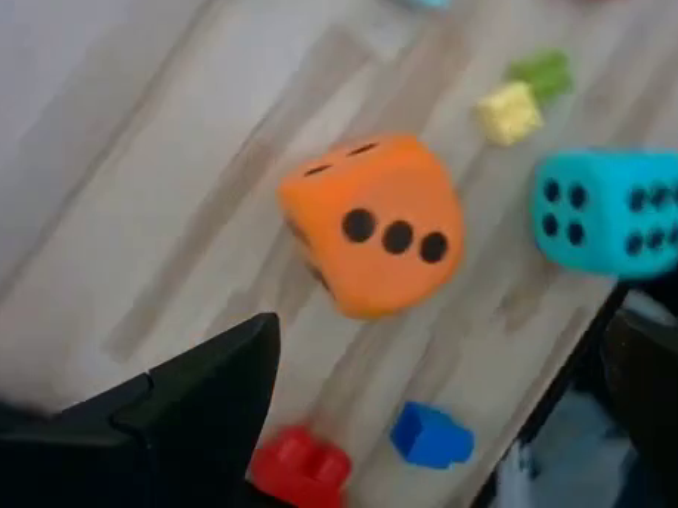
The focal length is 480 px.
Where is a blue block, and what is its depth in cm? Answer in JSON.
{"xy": [433, 442], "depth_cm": 34.4}
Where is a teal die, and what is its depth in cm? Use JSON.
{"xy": [615, 198], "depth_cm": 29.4}
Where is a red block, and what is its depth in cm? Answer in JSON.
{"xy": [299, 464], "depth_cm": 31.2}
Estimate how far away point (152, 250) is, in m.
0.27
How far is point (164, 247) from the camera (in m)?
0.27
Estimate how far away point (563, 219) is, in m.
0.33
